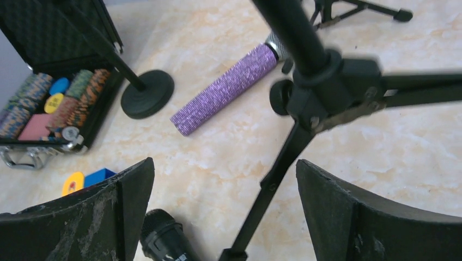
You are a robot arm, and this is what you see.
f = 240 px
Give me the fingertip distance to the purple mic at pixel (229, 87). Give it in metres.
About 0.222 m.
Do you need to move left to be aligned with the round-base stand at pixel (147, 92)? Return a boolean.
True
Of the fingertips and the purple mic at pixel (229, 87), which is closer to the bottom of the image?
The fingertips are nearer the bottom of the image than the purple mic at pixel (229, 87).
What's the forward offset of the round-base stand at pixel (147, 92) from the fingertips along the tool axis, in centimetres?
Looks like 25.1 cm.
